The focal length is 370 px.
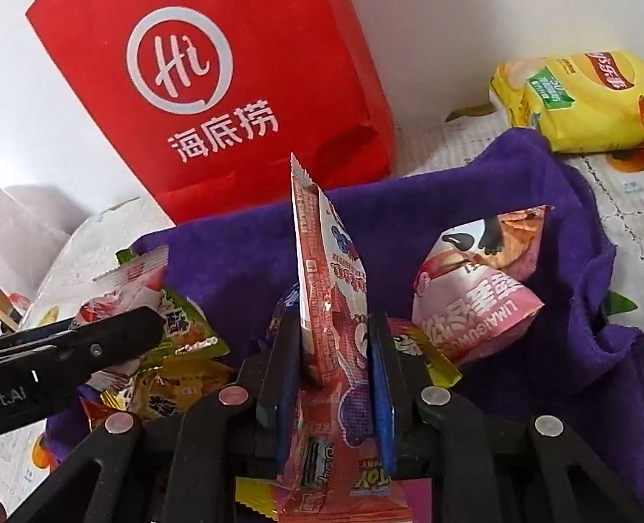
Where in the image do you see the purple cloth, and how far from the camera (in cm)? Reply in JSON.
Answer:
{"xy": [558, 350], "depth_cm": 13.7}

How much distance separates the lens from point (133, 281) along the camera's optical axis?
0.168 metres

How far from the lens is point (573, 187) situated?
18.0cm

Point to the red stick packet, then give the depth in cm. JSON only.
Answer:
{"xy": [327, 302], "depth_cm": 10.9}

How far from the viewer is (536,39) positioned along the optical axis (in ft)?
0.872

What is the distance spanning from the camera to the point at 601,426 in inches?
4.20

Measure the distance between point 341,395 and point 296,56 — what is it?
0.205 metres

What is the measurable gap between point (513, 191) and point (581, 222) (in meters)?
0.052

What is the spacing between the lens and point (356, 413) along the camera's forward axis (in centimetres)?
9.7

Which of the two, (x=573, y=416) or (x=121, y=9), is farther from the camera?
(x=121, y=9)

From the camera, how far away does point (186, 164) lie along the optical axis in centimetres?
29.3

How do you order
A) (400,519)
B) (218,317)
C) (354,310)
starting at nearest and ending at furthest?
(400,519), (354,310), (218,317)

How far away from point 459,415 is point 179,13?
0.840 ft

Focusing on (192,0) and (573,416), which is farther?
(192,0)

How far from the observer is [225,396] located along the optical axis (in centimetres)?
8.1

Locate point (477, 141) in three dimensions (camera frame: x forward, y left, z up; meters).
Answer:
(0.291, -0.134, 0.101)

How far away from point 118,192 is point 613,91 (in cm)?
60.0

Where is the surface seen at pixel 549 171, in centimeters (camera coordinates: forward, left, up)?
(18.1, -12.9, 4.9)

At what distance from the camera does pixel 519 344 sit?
0.159m
